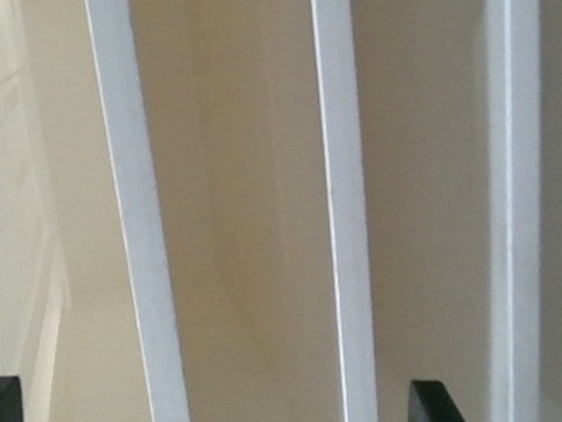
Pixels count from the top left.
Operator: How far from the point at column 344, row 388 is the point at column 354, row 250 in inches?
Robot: ~2.0 in
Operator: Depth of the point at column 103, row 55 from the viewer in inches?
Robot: ~7.2 in
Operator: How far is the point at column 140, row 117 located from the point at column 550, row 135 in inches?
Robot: ~6.7 in
